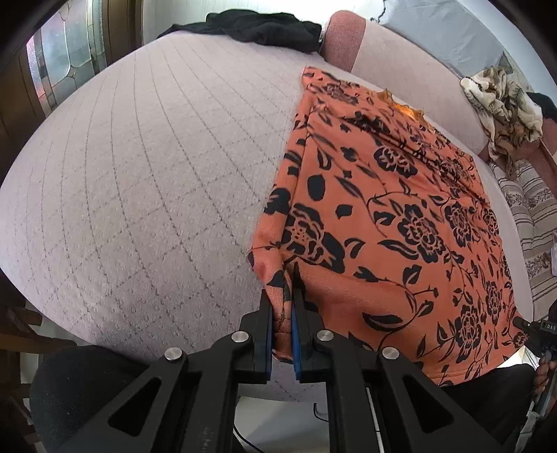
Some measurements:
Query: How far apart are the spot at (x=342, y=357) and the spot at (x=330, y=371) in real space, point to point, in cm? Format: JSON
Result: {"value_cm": 0.6}
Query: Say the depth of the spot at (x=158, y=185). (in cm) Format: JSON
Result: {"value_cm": 15.0}
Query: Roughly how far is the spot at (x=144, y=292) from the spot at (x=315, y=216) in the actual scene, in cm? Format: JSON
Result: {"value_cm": 13.7}
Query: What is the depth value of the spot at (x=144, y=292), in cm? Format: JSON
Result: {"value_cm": 12.1}
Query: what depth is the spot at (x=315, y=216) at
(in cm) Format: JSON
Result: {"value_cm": 16.5}
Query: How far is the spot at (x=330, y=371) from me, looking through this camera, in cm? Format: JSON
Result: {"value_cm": 6.2}
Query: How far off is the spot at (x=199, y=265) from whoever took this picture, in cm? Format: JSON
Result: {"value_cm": 13.5}
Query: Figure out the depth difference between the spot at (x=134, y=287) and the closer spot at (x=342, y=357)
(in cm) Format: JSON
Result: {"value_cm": 5.6}
